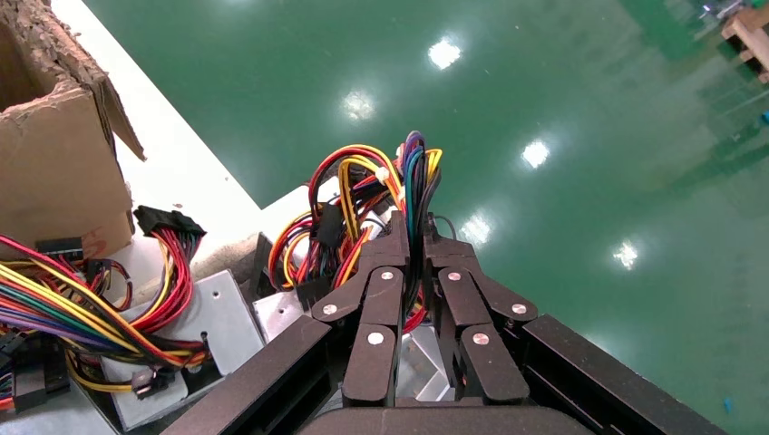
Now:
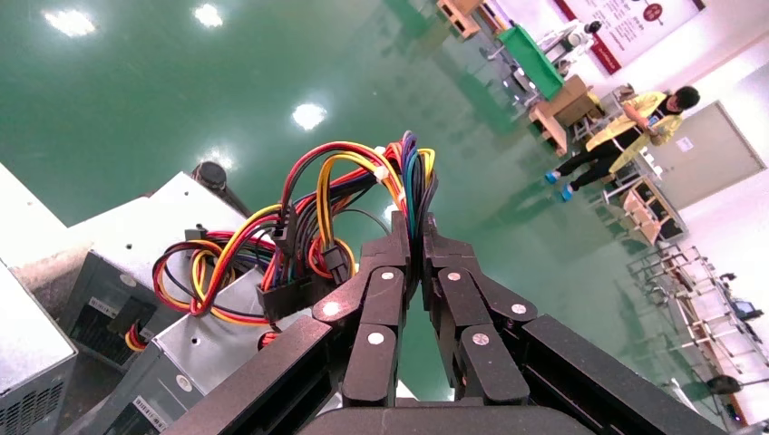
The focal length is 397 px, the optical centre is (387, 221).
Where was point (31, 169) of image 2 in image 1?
[218, 130]
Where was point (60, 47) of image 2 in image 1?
[234, 18]
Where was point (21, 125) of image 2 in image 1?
[210, 93]
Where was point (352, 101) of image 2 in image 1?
[491, 37]
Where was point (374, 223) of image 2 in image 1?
[509, 171]
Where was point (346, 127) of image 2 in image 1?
[482, 65]
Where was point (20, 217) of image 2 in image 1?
[221, 190]
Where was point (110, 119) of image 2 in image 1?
[270, 80]
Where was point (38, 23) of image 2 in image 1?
out of view
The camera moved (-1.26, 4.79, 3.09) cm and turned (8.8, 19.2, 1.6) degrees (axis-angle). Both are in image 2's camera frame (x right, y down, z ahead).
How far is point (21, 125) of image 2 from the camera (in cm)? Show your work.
Match in image 1: (210, 93)
Lens distortion: small
Without the rotation = (210, 93) rotated by (-8.8, -19.2, -1.6) degrees = (23, 143)
Disparity in y = 143 - 125 = 18 px
Pixels from centre = 143 - 221 = -78 px
Depth = (focal length * move down - pixels from centre * move ahead) / disparity = (397 * 4.79 - (-78) * 3.09) / 18 = (1901.63 - (-241.02)) / 18 = 2142.65 / 18 = 119.0 cm
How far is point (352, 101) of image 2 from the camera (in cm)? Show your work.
Match in image 1: (491, 37)
Lens distortion: small
Without the rotation = (491, 37) rotated by (-8.8, -19.2, -1.6) degrees = (350, 110)
Disparity in y = 110 - 101 = 9 px, too small to triangulate
Depth ≈ 253.0 cm
